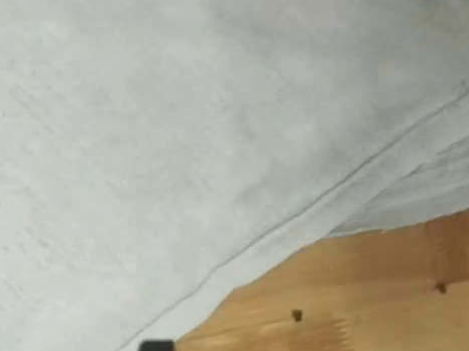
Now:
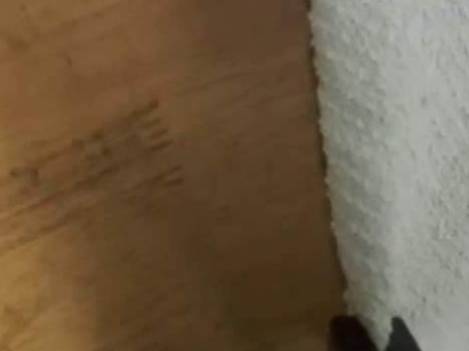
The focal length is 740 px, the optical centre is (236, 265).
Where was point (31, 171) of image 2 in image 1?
out of view
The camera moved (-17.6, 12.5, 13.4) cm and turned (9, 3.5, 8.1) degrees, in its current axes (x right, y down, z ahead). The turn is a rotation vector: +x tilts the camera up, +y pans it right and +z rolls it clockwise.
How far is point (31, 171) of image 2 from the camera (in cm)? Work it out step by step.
Match in image 1: out of view, so can't triangulate
Depth: about 19.0 cm
